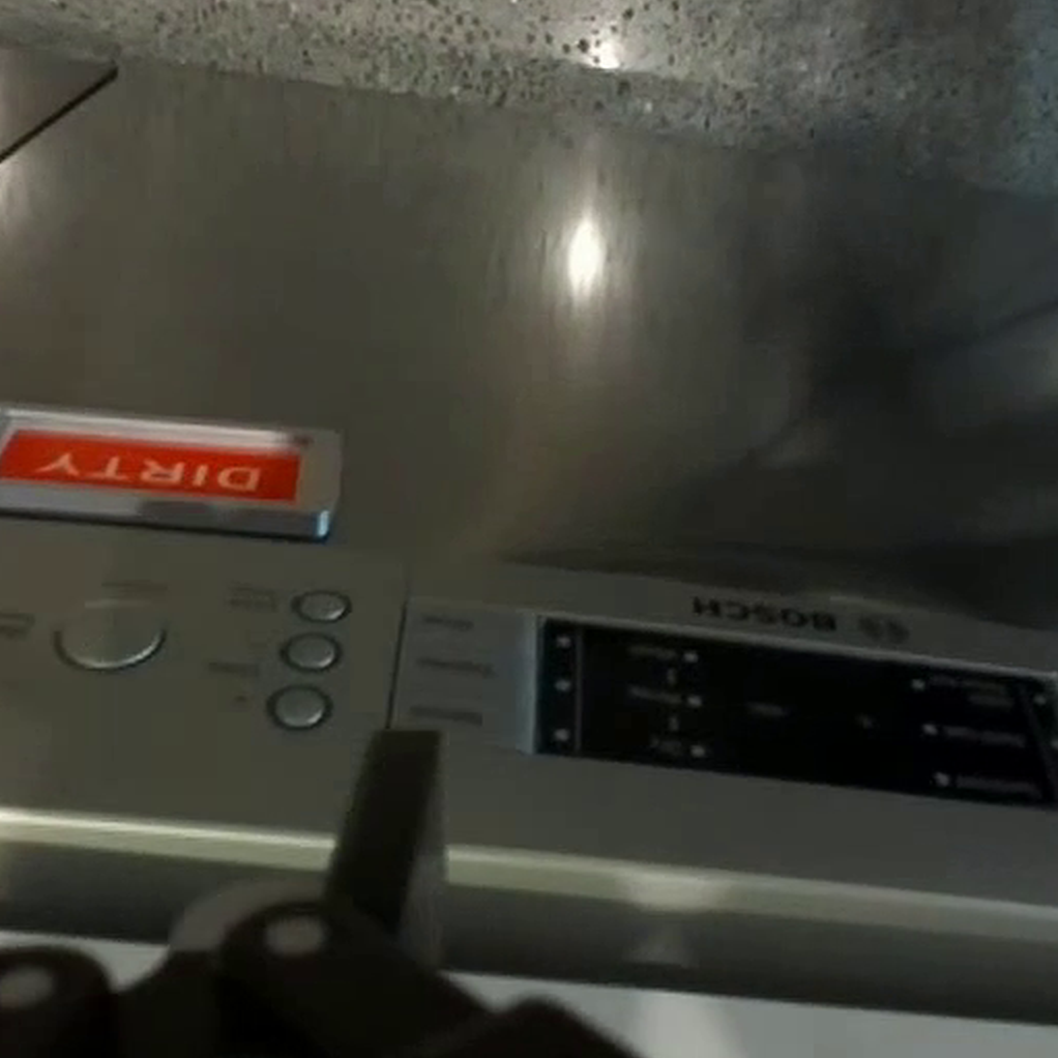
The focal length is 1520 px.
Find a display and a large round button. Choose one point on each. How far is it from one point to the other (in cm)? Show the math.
Display: at (808, 717), depth ~ 32.4 cm
Large round button: at (108, 638), depth ~ 31.3 cm
Difference in the image plane ~ 14.7 cm
Depth difference = 32.4 - 31.3 = 1.1 cm
Straight-line distance = sqrt(difference in the image plane**2 + depth difference**2) = sqrt(14.7**2 + 1.1**2) = 14.7 cm
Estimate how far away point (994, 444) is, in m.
0.519
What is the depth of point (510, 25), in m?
0.951
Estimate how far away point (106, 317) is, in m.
0.502
